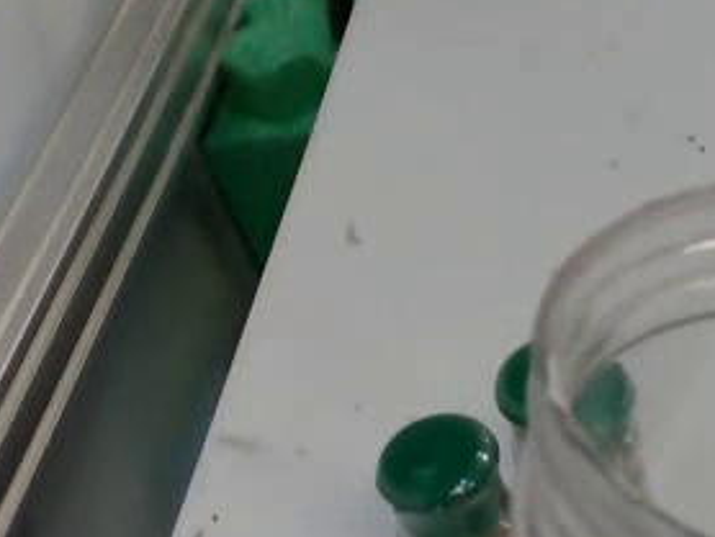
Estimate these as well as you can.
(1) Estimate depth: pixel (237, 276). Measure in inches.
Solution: 46.3 inches
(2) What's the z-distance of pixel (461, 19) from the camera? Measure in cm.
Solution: 82.9 centimetres
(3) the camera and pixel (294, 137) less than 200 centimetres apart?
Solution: Yep
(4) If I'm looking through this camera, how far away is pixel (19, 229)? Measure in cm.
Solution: 83.2 centimetres
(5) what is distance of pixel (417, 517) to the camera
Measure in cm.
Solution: 44.1 centimetres
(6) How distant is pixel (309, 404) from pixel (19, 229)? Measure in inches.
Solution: 10.2 inches
